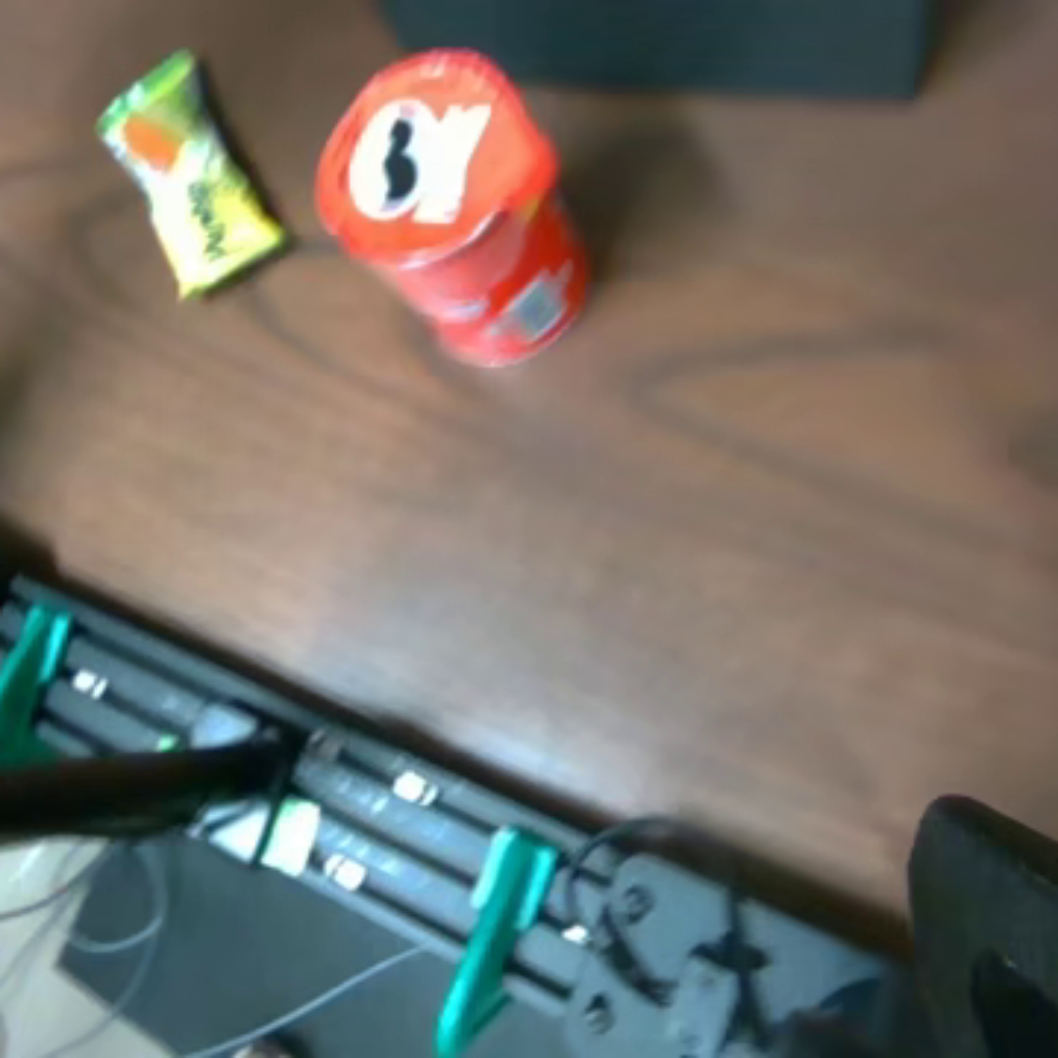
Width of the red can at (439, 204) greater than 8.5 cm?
no
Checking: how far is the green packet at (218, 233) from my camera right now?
43.1 cm
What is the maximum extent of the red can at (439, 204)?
11.2 cm
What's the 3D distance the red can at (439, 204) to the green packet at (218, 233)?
16.7 cm
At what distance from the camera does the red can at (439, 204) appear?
30.1 cm
